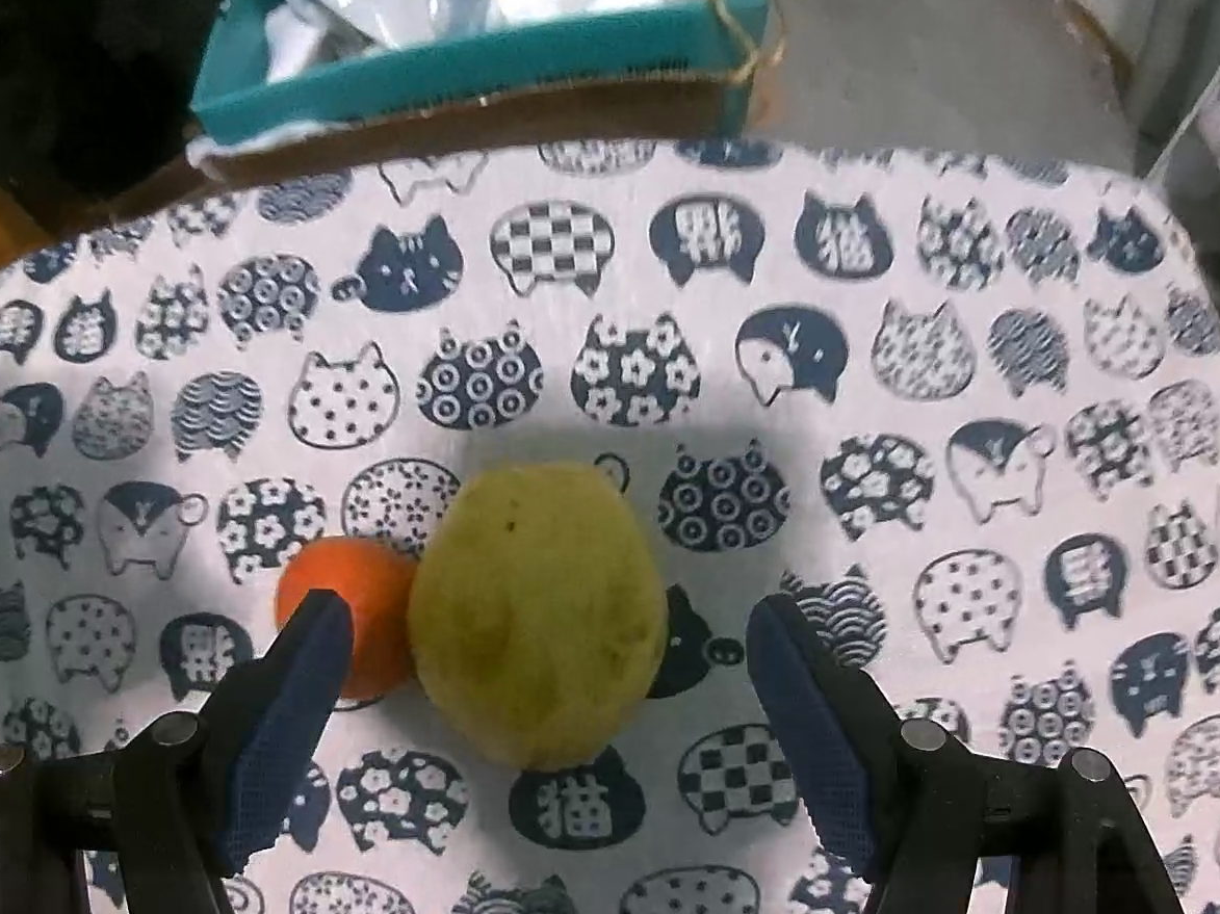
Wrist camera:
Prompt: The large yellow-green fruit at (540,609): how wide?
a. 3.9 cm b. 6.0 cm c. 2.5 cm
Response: b

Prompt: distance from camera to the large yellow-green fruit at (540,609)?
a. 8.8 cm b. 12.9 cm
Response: b

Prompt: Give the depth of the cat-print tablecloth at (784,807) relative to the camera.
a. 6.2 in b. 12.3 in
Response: a

